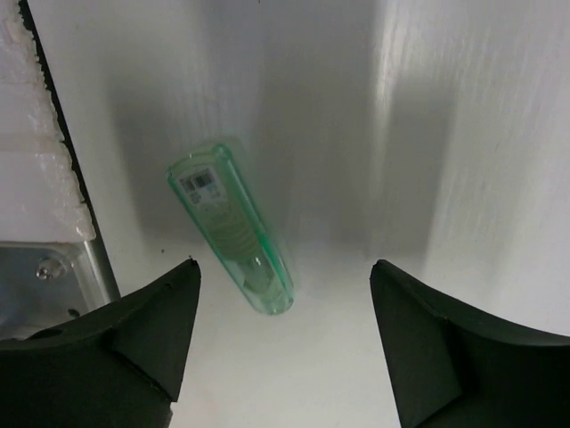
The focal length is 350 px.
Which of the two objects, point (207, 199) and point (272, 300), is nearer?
point (207, 199)

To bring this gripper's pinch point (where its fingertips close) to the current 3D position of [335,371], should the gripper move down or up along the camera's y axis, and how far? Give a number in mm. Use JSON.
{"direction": "down", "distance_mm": 62}

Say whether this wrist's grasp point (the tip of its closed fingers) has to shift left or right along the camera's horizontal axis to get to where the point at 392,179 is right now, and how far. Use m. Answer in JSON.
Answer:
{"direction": "right", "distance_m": 0.042}

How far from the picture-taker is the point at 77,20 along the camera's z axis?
119 mm

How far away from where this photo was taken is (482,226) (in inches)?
5.58

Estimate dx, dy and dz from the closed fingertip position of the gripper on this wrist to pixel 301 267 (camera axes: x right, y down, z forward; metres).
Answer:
(0.007, 0.001, 0.011)

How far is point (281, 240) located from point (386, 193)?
1.90 inches

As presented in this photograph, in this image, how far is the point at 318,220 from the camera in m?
0.148

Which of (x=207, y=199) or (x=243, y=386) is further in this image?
(x=243, y=386)

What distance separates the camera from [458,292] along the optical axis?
158 millimetres

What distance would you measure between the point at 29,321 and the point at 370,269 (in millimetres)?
149

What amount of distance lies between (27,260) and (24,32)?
0.098m

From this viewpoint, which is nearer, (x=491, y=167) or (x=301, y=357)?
(x=491, y=167)

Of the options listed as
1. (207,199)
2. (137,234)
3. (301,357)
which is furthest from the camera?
(301,357)

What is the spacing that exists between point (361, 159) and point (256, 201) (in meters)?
0.045

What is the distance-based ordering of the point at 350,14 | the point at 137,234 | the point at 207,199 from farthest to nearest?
the point at 137,234 > the point at 207,199 > the point at 350,14

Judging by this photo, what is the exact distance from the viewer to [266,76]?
12.2 centimetres

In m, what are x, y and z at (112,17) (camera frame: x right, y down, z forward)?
(-0.061, -0.068, 0.118)

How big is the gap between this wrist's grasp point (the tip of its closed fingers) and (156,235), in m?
0.061

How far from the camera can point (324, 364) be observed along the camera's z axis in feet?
0.618

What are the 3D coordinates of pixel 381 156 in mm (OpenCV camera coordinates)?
(34, -23, 132)

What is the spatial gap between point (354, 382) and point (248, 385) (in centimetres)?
6.1

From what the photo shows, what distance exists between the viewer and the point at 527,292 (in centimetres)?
15.5

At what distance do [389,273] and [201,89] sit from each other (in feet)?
0.311

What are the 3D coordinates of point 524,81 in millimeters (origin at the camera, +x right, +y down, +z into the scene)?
(78, -46, 116)

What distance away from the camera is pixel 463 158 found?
13.0 cm

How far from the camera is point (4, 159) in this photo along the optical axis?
5.60 inches
